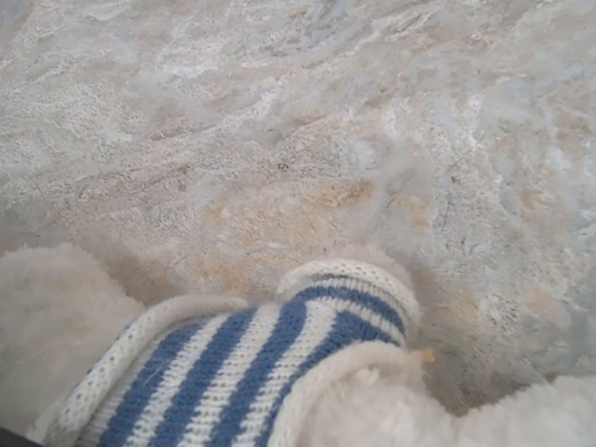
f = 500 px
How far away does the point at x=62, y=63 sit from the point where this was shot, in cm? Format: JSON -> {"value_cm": 37.3}
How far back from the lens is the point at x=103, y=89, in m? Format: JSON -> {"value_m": 0.347}
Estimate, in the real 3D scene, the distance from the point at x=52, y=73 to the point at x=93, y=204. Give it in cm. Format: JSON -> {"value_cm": 14.0}
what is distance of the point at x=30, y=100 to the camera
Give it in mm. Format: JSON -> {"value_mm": 357}
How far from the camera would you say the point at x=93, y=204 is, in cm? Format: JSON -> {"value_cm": 28.9}
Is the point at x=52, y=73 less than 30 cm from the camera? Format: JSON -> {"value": false}
